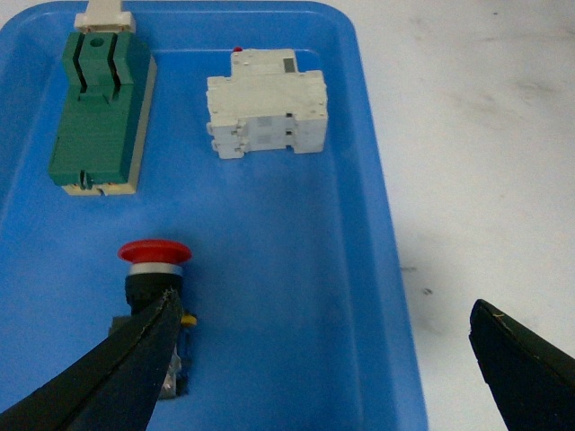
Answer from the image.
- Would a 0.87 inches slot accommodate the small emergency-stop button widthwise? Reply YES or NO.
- YES
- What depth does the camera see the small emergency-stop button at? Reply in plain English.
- Around 7.2 inches.
